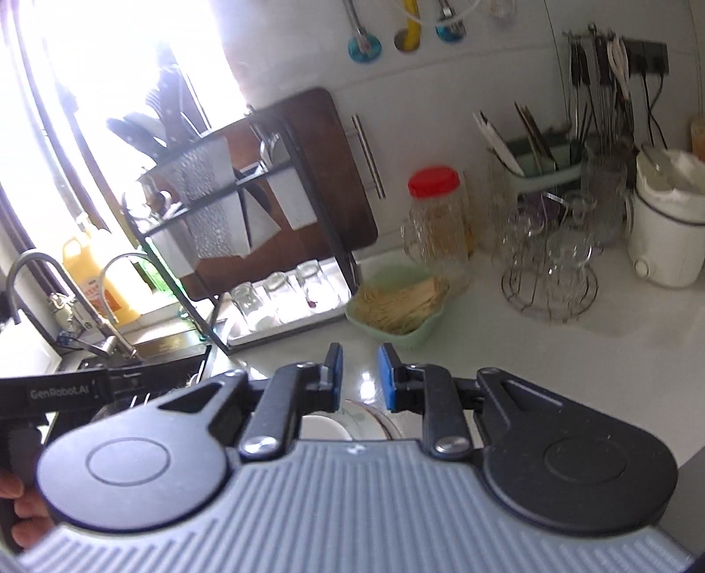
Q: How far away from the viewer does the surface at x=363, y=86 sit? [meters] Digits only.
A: 0.495
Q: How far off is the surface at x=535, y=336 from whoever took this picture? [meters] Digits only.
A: 0.411
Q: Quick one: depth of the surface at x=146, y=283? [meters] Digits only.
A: 0.831
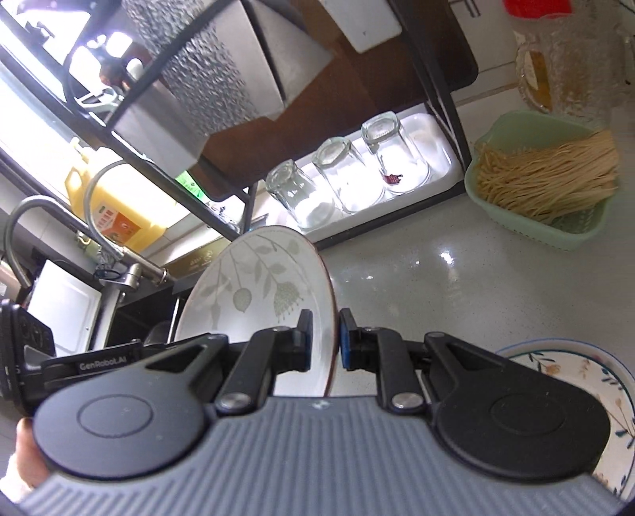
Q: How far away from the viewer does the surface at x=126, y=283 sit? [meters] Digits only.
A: 0.530
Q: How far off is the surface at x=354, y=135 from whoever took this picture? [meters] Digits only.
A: 0.330
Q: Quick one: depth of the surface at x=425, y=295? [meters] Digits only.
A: 0.272
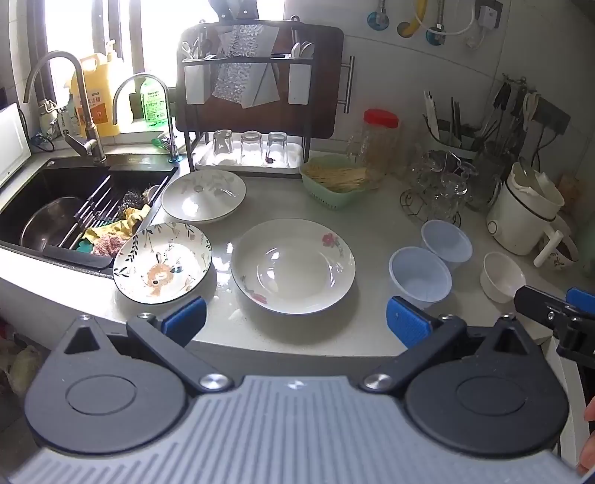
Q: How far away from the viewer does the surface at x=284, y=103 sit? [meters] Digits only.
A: 0.633
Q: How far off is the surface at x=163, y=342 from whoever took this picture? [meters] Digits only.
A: 0.076
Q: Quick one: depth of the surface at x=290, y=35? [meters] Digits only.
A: 0.489
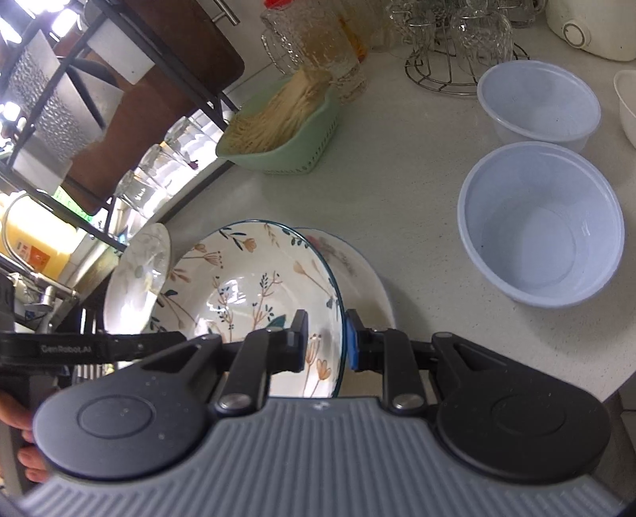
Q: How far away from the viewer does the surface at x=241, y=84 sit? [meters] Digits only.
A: 0.464
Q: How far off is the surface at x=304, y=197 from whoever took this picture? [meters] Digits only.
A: 0.306
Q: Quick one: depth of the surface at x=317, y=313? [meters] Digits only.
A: 0.160
